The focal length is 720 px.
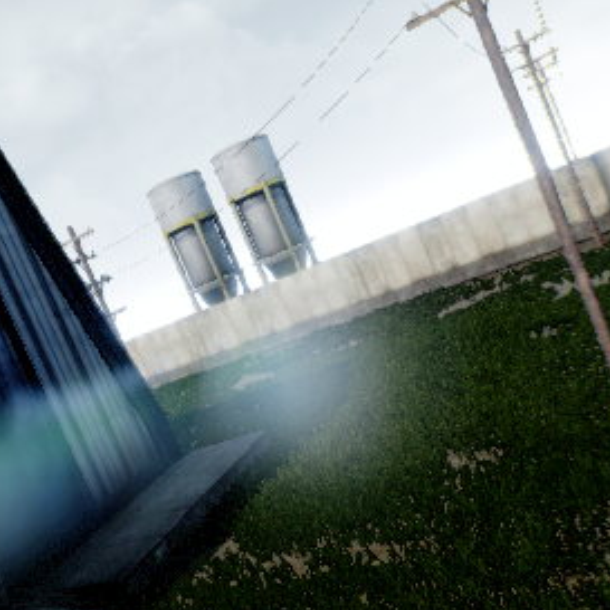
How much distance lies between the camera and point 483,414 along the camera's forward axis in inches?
681

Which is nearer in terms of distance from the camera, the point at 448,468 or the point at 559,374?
the point at 448,468

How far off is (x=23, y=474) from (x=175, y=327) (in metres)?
27.8

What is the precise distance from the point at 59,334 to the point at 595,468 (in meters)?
14.1

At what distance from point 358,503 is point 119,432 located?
935cm

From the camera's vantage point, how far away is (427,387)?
21440 millimetres

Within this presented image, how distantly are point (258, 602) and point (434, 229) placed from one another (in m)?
28.7

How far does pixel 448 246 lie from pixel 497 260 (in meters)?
2.47

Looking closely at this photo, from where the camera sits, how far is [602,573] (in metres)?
10.0

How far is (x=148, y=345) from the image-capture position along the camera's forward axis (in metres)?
45.7

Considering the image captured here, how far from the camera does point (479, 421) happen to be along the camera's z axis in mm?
16810

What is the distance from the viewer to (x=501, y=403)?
17.3 metres

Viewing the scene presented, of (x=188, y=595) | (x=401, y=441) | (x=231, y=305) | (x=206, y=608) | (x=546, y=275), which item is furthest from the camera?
(x=231, y=305)

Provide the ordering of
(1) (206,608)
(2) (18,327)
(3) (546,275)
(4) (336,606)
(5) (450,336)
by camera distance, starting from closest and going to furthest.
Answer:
(4) (336,606), (1) (206,608), (2) (18,327), (5) (450,336), (3) (546,275)

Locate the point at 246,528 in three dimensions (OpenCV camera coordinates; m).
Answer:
(-1.31, 4.88, 15.32)

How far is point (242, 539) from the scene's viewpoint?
15605mm

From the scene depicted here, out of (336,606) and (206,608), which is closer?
(336,606)

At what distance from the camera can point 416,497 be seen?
45.9ft

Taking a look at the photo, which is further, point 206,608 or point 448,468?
point 448,468

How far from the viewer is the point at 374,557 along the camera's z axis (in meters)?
12.6

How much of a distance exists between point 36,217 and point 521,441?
14.4 m

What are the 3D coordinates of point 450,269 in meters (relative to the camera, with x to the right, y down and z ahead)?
(7.26, -1.75, 38.63)

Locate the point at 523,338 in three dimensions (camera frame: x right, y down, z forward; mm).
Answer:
(6369, 1068, 22473)
